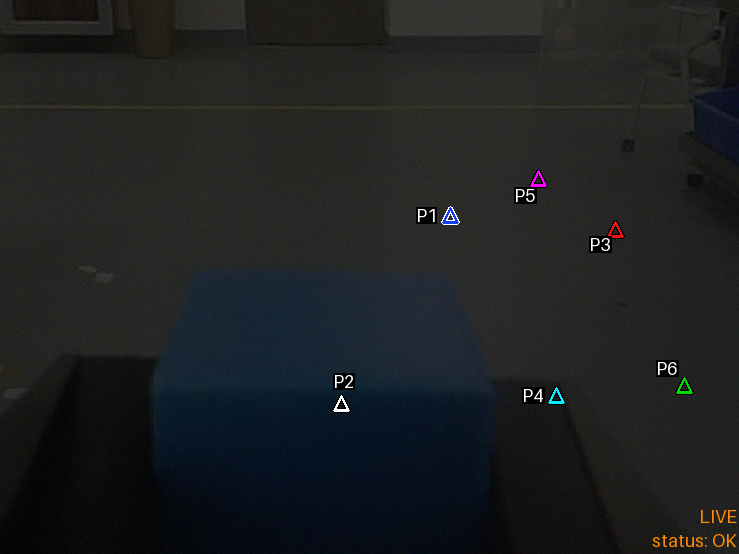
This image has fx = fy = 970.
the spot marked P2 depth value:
0.09 m.
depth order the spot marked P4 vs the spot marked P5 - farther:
The spot marked P5.
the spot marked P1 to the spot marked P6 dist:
1.12 m.
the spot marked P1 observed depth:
3.13 m.
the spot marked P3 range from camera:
3.04 m.
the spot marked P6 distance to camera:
2.18 m.
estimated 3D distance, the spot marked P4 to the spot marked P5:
3.45 m.
